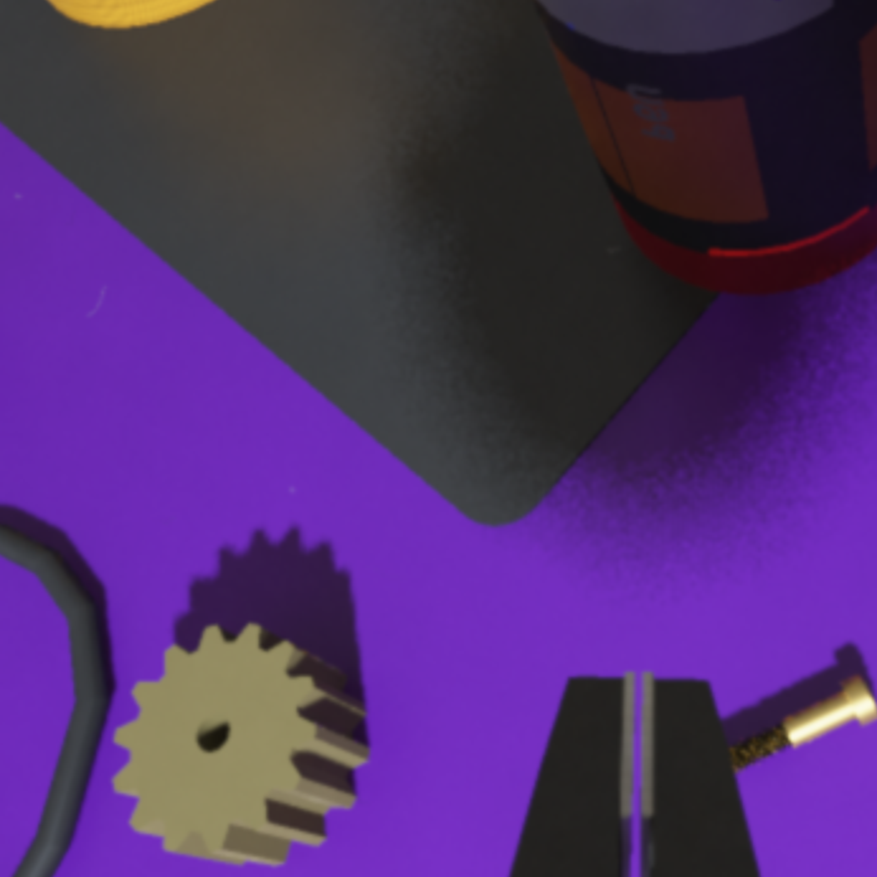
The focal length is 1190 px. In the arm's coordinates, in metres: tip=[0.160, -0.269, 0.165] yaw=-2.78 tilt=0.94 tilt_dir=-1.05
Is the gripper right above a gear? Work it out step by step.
Gear: at (262, 759)
Where the gripper would land if it went straight down: (772, 837)
Error right in the picture: about -0.082 m
Error up in the picture: about 0.009 m
Picture right, in the arm's axes = (cos(yaw), sin(yaw)) = (cos(-2.78), sin(-2.78)) = (-0.935, -0.354)
Picture up, in the arm's axes = (-sin(yaw), cos(yaw)) = (0.354, -0.935)
Move = error right * picture right + error up * picture up = -0.082 * (-0.935, -0.354) + 0.009 * (0.354, -0.935) = (0.080, 0.021) m
Target = tip + move = (0.160, -0.269) + (0.080, 0.021) = (0.240, -0.248) m
Length of the move = sqrt(0.080^2 + 0.021^2) = 0.083 m
Lined up (within 0.02 m)? 0.083 >= 0.02, so no
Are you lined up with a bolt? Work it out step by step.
Bolt: at (809, 723)
Where the gripper would land if it went straight down: (772, 837)
Error right in the picture: about 0.007 m
Error up in the picture: about 0.016 m
Picture right, in the arm's axes = (cos(yaw), sin(yaw)) = (cos(-2.78), sin(-2.78)) = (-0.935, -0.354)
Picture up, in the arm's axes = (-sin(yaw), cos(yaw)) = (0.354, -0.935)
Move = error right * picture right + error up * picture up = 0.007 * (-0.935, -0.354) + 0.016 * (0.354, -0.935) = (-0.001, -0.017) m
Target = tip + move = (0.160, -0.269) + (-0.001, -0.017) = (0.159, -0.286) m
Length of the move = sqrt((-0.001)^2 + (-0.017)^2) = 0.017 m
Lined up (within 0.02 m)? 0.017 < 0.02, so yes
